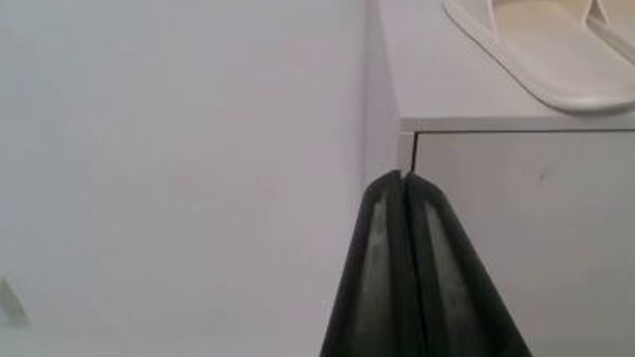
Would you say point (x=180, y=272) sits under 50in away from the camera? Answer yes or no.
yes

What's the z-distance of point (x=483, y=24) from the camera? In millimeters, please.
Roughly 319mm.

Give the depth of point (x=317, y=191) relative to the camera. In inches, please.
Roughly 23in from the viewpoint.

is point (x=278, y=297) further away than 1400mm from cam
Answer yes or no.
no

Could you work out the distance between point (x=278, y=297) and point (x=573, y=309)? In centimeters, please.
Roughly 41cm in a straight line.

